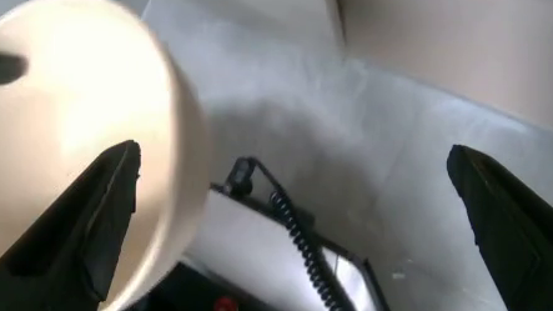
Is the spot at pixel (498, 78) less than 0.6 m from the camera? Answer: yes
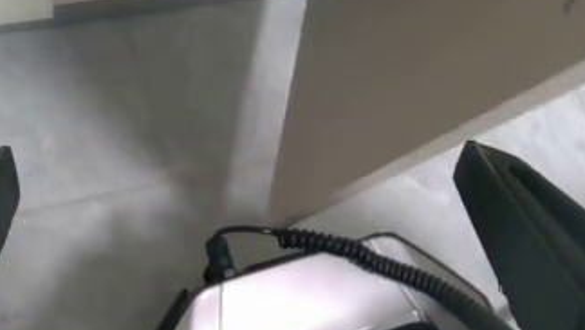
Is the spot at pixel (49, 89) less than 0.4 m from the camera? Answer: no
